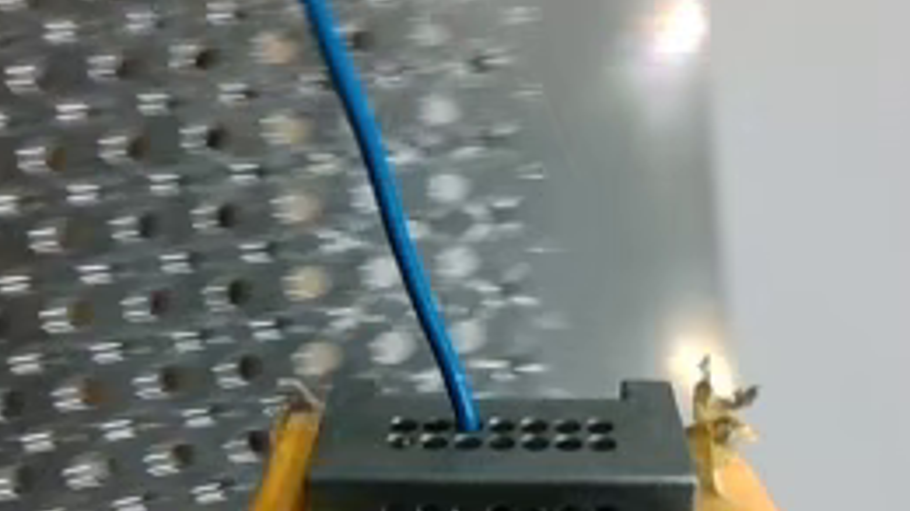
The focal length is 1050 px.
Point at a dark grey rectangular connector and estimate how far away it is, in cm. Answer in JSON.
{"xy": [568, 481], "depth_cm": 11.5}
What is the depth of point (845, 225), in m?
0.293
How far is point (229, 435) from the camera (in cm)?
27.7
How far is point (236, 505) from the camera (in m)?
0.278
